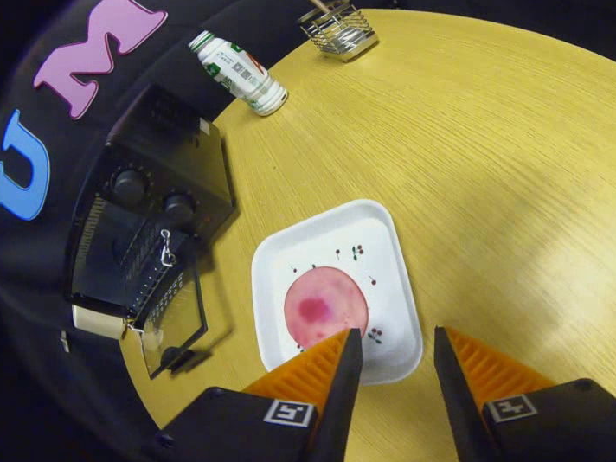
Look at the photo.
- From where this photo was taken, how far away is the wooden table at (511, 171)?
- 0.171 m
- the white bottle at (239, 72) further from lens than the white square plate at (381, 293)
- Yep
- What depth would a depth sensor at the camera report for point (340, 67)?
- 0.362 m
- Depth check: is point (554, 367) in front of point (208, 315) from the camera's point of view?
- Yep
